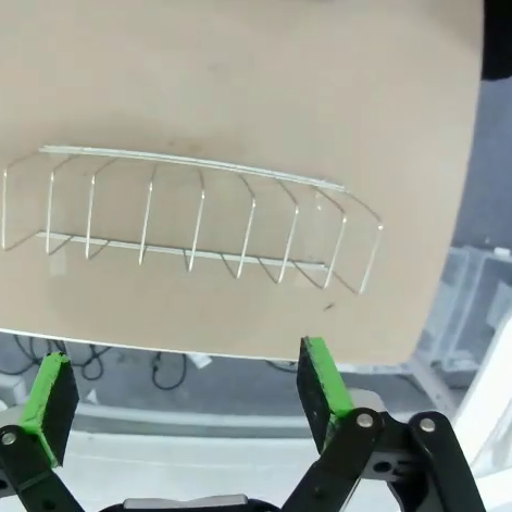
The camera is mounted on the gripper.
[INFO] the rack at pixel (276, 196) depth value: 15.0 in.
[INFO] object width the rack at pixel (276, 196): 4.3 in.
